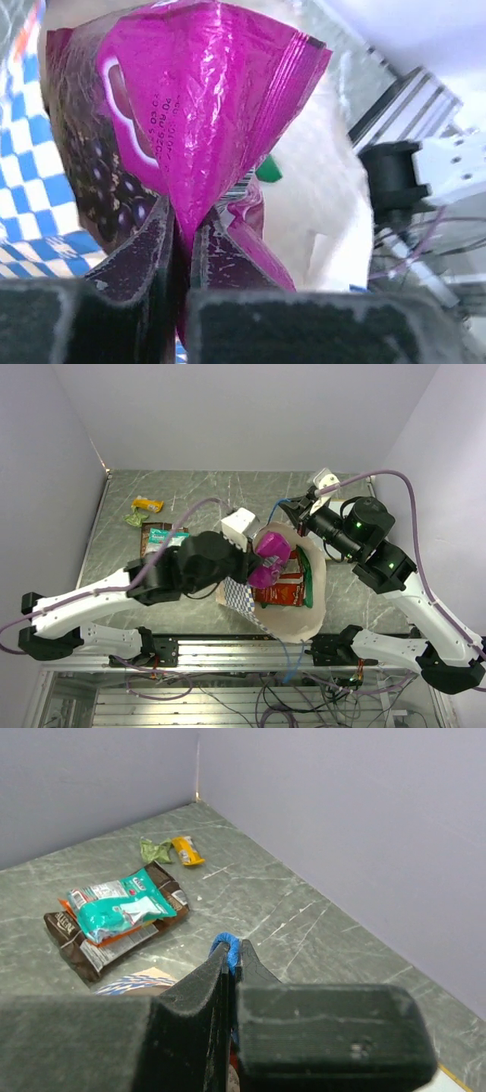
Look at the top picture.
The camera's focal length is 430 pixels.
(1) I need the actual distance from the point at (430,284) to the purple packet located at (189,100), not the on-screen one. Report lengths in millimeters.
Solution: 1097 millimeters or so.
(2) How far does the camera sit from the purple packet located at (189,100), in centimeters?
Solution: The depth is 10.9 centimeters.
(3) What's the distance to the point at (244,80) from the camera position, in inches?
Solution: Around 4.5 inches.
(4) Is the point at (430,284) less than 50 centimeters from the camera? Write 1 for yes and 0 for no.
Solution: 0
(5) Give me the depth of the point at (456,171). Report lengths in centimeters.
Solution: I'd estimate 41.5 centimeters.
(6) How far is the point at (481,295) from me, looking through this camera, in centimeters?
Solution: Around 103.3 centimeters.
